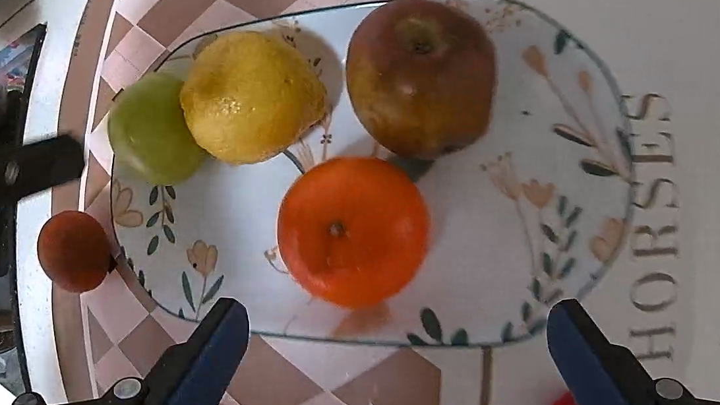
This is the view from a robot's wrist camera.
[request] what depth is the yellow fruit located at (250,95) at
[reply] Estimated at 157 mm.
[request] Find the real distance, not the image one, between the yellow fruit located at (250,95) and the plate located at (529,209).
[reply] ~133 mm
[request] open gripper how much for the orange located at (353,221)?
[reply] I'd estimate 60 mm.
